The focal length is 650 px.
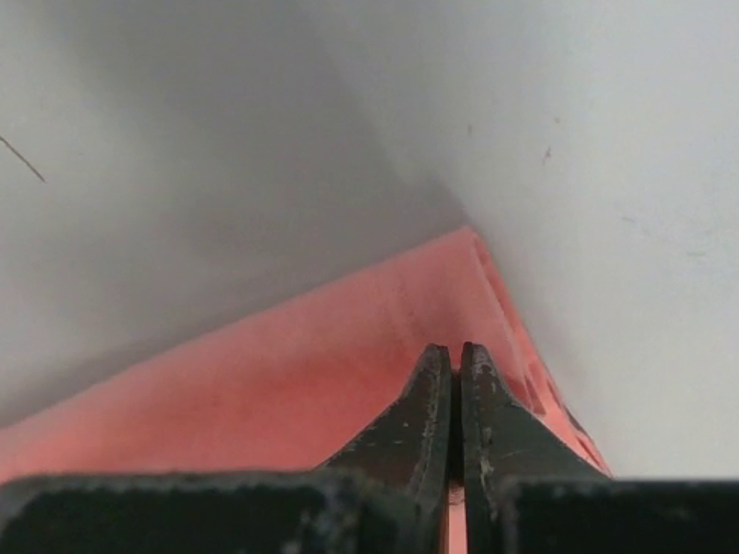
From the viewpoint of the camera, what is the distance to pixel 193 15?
0.483 ft

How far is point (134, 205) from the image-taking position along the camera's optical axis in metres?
0.17

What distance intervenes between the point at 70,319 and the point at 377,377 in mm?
91

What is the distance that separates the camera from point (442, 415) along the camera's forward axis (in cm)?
10.0

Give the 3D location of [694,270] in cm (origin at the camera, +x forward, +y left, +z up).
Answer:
(14.9, -7.9, 0.2)

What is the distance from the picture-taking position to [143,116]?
0.16m

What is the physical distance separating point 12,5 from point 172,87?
0.04m

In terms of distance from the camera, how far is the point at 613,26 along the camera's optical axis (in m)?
0.13

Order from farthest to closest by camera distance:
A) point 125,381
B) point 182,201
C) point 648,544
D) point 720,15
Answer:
point 125,381 > point 182,201 > point 720,15 > point 648,544

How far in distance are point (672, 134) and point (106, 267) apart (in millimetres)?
148

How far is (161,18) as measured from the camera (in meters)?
0.15

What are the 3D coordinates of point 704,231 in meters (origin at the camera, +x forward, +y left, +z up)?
(0.144, -0.078, 0.011)

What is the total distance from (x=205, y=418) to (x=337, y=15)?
0.394 feet

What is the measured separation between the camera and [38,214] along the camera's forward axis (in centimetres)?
18.3

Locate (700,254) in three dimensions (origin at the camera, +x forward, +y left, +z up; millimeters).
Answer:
(147, -79, 5)

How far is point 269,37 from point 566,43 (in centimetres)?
6.4

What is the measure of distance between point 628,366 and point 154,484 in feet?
0.50

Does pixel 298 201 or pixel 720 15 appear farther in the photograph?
pixel 298 201

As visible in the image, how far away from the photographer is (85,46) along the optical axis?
0.513ft

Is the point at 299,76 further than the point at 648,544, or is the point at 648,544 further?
the point at 299,76

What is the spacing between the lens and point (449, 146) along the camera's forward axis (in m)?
0.15

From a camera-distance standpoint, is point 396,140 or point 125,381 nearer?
point 396,140

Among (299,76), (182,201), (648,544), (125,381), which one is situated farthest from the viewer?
(125,381)
